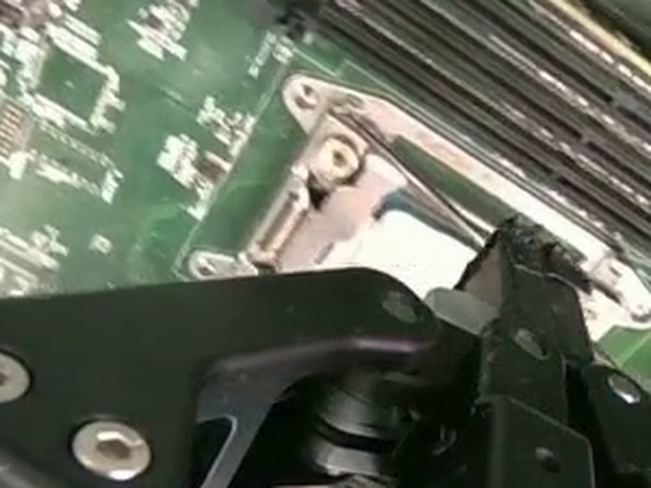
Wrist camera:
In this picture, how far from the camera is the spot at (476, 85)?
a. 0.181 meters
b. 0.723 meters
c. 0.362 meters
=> a. 0.181 meters
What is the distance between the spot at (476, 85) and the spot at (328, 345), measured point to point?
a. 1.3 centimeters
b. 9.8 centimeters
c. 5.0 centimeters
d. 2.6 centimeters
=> b. 9.8 centimeters
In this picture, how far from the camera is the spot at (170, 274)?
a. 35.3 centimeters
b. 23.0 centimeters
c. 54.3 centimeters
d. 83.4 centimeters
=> b. 23.0 centimeters
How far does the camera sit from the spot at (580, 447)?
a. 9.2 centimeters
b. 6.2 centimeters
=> a. 9.2 centimeters
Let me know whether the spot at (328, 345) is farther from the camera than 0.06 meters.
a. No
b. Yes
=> b. Yes
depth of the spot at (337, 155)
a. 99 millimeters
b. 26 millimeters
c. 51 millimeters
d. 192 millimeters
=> d. 192 millimeters
